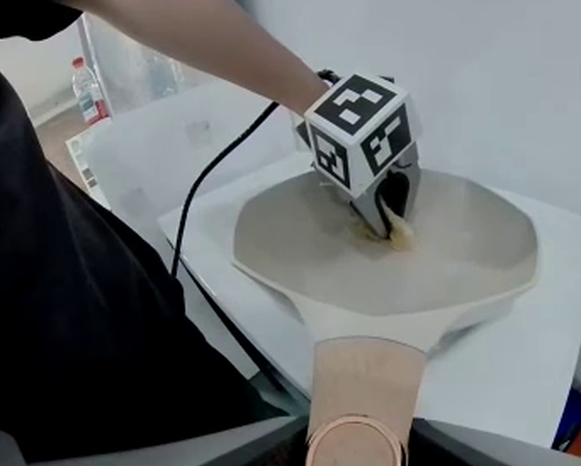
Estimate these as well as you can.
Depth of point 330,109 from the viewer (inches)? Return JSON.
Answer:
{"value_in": 8.5}
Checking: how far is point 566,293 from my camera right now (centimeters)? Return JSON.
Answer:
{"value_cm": 14.8}
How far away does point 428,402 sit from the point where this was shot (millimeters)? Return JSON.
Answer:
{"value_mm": 130}
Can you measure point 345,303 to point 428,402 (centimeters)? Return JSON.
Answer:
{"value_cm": 14.1}
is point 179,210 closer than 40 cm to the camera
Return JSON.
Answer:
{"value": false}
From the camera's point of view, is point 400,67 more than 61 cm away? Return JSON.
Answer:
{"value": false}
